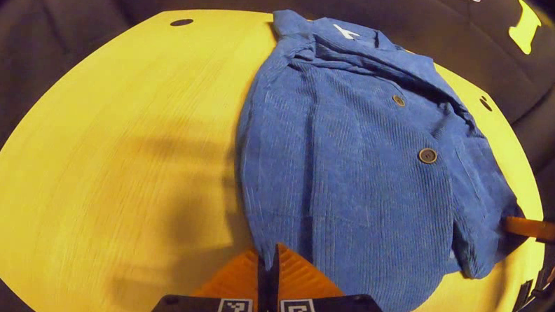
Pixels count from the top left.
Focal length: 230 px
Say the depth of the spot at pixel (x=124, y=65). Roughly is fine. Say it as you would aloud.
twenty-nine centimetres

Depth estimate for the blue corduroy garment at (x=359, y=172), please. Roughly is fine. Say it as you would aloud.
nineteen centimetres

What's the camera depth reading for the yellow table at (x=113, y=180)? Roughly is fine. Say it as you would aloud.
seventeen centimetres

Find the depth of the spot at pixel (x=110, y=294). Roughly is fine. Say it as you would aloud.
eleven centimetres

In this picture, how far from the camera is the spot at pixel (x=209, y=259)? Roughly is fine. Say it as you would aloud.
fourteen centimetres

am i right that the spot at pixel (x=296, y=94) is further from camera than the spot at pixel (x=389, y=173)
yes

